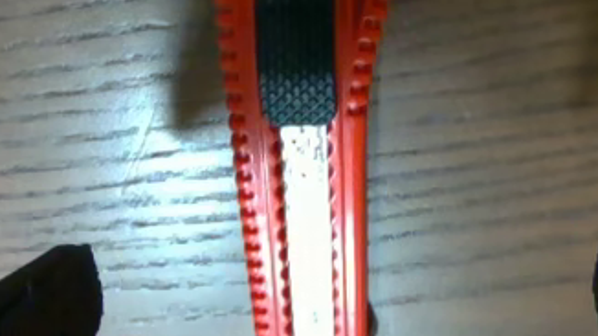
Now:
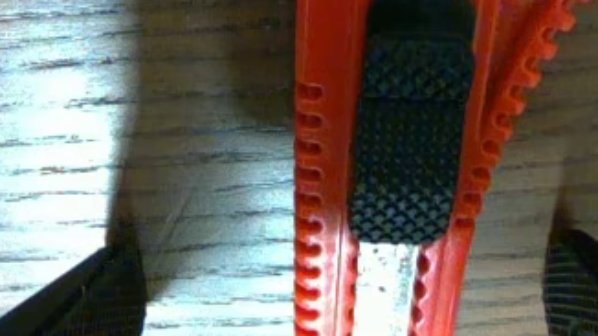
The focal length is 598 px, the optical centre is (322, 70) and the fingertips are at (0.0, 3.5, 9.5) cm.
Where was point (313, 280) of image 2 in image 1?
[246, 166]
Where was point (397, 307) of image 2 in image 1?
[318, 191]
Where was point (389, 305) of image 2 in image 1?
[312, 190]
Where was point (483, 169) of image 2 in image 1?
[363, 66]
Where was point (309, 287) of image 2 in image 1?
[244, 173]
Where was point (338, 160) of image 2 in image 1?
[248, 61]
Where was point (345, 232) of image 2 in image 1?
[264, 121]
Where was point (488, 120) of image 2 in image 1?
[358, 24]
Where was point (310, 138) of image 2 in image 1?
[229, 48]
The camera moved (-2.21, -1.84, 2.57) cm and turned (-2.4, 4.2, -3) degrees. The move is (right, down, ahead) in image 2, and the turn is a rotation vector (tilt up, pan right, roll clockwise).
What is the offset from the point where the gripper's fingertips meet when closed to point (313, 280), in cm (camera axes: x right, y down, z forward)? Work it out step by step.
Same point in image 1: (246, 166)
Lens distortion: small
Without the rotation = (246, 166) rotated by (2.4, -4.2, 3) degrees = (197, 136)
Disparity in y = 136 - 280 = -144 px
Pixels from centre = 136 - 70 = 66 px
Depth = (focal length * move down - pixels from centre * move ahead) / disparity = (598 * (-1.84) - 66 * 2.57) / (-144) = (-1100.32 - 169.62) / (-144) = -1269.94 / (-144) = 8.8 cm
Right of the camera = (x - centre x) * depth / focal length = (313 - 322) * 8.8 / 598 = -0.1 cm
Down from the camera = (y - centre y) * depth / focal length = (280 - 70) * 8.8 / 598 = 3.1 cm
Offset = (right, down, depth) - fingertips = (-0.1, 3.1, 8.8) - (0.0, 3.5, 9.5) = (-0.1, -0.4, -0.7) cm
Between the fingers? yes
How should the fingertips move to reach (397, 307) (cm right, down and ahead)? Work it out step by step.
Same point in image 1: (318, 191)
Lens distortion: small
Without the rotation = (318, 191) rotated by (2.4, -4.2, 3) degrees = (269, 164)
Disparity in y = 164 - 307 = -143 px
Pixels from centre = 164 - 70 = 94 px
Depth = (focal length * move down - pixels from centre * move ahead) / disparity = (598 * (-1.84) - 94 * 2.57) / (-143) = (-1100.32 - 241.58) / (-143) = -1341.9 / (-143) = 9.4 cm
Right of the camera = (x - centre x) * depth / focal length = (397 - 322) * 9.4 / 598 = 1.2 cm
Down from the camera = (y - centre y) * depth / focal length = (307 - 70) * 9.4 / 598 = 3.7 cm
Offset = (right, down, depth) - fingertips = (1.2, 3.7, 9.4) - (0.0, 3.5, 9.5) = (1.2, 0.2, -0.1) cm
Between the fingers? yes
